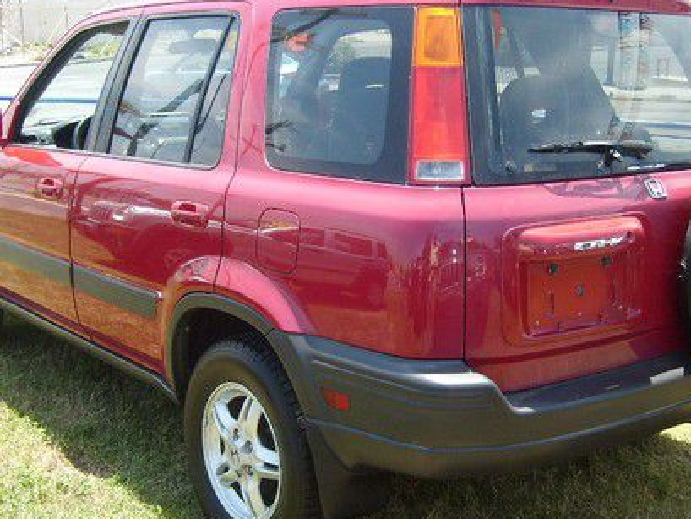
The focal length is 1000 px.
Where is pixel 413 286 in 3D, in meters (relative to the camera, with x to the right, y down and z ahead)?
(0.19, 0.07, 2.76)

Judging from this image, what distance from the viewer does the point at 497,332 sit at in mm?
2799

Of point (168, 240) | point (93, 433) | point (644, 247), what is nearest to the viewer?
point (644, 247)

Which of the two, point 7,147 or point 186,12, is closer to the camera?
point 186,12

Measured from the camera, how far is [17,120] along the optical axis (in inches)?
197

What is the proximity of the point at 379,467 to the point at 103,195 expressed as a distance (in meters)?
1.77

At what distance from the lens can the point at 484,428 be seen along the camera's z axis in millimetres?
2786

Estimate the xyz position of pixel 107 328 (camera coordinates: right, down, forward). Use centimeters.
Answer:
(-100, 29, 425)

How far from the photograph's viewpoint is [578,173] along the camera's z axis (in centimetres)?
306

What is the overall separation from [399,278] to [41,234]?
2.36m

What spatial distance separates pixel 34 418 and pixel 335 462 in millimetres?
2251

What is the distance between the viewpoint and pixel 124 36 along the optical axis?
4.31 meters

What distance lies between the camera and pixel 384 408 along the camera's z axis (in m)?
2.84

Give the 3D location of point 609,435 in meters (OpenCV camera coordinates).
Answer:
(0.80, 0.54, 3.04)

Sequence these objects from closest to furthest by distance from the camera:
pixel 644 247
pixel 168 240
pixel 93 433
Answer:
pixel 644 247
pixel 168 240
pixel 93 433

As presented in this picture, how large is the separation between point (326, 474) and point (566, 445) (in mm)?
739

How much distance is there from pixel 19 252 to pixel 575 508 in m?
2.79

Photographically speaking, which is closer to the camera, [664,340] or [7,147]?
[664,340]

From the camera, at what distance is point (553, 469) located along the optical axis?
4.11 meters

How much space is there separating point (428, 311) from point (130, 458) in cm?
209

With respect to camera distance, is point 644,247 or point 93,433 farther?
point 93,433

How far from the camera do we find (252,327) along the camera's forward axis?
3384 mm

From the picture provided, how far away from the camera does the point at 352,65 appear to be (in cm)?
315
